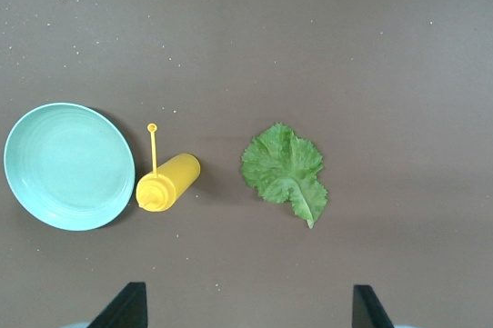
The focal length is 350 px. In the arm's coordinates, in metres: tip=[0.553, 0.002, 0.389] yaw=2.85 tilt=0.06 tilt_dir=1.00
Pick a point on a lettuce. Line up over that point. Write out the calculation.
Lettuce: at (285, 172)
Spot straight below the gripper: (270, 161)
Offset right in the picture ≈ 0.022 m
Offset up in the picture ≈ -0.016 m
Picture right, in the arm's axes = (cos(yaw), sin(yaw)) = (cos(2.85), sin(2.85)) = (-0.958, 0.287)
Picture up, in the arm's axes = (-sin(yaw), cos(yaw)) = (-0.287, -0.958)
Move = offset right * picture right + offset up * picture up = 0.022 * (-0.958, 0.287) + (-0.016) * (-0.287, -0.958) = (-0.016, 0.022) m
New position = tip + move = (0.553, 0.002) + (-0.016, 0.022) = (0.537, 0.024) m
Length of the move = sqrt((-0.016)^2 + 0.022^2) = 0.027 m
Lined up before moving (within 0.02 m)? 0.027 >= 0.02, so no
